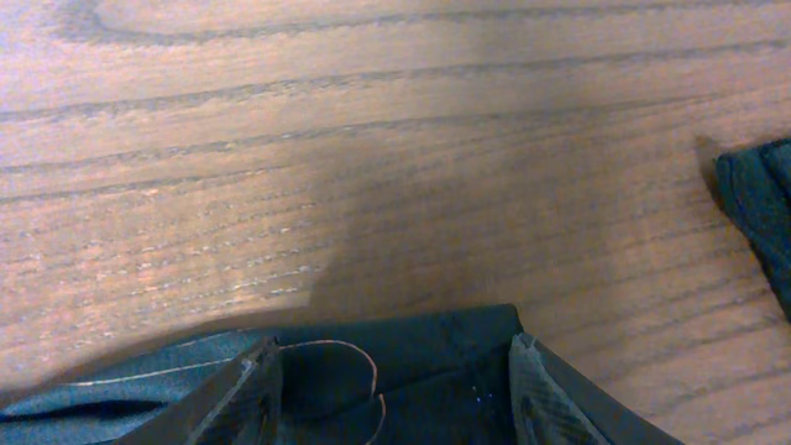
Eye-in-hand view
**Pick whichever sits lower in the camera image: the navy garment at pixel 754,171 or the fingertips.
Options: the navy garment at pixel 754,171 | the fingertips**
the fingertips

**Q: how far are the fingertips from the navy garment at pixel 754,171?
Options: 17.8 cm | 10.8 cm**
10.8 cm

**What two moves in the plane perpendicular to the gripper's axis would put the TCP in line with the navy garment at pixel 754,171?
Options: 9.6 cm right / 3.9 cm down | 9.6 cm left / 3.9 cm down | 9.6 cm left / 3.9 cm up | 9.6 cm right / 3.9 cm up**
9.6 cm right / 3.9 cm up

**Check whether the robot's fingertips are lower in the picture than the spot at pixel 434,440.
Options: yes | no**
no

